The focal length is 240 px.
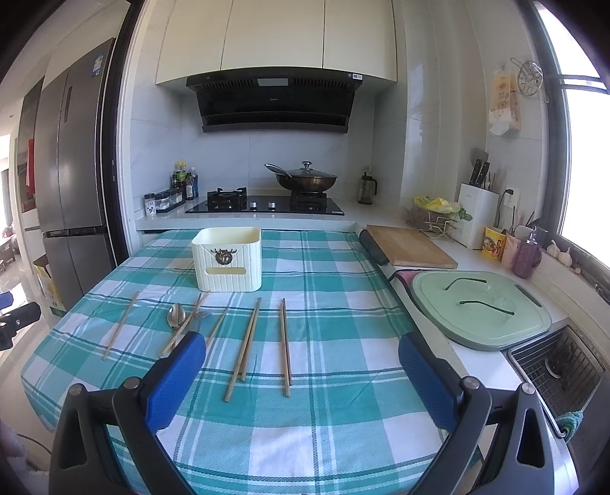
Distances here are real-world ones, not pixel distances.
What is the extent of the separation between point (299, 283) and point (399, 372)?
335mm

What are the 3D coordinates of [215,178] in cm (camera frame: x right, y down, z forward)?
(-55.6, -55.1, 138.3)

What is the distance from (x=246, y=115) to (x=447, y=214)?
1154mm

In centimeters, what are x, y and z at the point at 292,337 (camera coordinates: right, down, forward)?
(-1.5, 13.7, 41.7)

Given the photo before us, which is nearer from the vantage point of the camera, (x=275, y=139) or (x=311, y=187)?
(x=311, y=187)

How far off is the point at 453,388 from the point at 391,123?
1292 millimetres

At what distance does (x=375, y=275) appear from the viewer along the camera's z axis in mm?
635

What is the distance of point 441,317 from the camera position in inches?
13.87

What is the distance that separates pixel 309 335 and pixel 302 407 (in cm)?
15.7

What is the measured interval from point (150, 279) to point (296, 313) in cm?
42.3

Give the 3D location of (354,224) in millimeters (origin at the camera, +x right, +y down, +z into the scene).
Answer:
(221, -163, 946)

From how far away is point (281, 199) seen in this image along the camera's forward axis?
1278 millimetres

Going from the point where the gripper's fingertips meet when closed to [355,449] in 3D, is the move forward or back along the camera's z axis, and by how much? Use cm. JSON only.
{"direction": "forward", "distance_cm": 9.0}

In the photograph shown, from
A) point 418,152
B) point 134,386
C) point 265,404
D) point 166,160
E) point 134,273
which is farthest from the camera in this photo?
point 166,160

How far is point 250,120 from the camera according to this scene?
1152 mm

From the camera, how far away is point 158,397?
62mm

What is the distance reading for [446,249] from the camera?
723mm

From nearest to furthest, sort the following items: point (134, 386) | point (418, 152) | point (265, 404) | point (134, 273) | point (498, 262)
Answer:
point (134, 386) → point (265, 404) → point (134, 273) → point (498, 262) → point (418, 152)

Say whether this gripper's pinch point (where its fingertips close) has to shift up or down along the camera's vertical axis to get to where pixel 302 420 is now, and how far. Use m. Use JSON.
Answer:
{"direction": "down", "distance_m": 0.174}

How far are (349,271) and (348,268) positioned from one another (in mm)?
19

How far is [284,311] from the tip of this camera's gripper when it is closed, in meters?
0.362

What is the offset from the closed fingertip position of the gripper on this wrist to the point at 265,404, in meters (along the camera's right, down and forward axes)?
(-0.051, 0.162, 0.154)

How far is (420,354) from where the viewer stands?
86 mm

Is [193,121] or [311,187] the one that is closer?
[311,187]

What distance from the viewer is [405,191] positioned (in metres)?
0.977

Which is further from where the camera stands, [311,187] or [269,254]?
[311,187]

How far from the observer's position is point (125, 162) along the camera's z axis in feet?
2.435
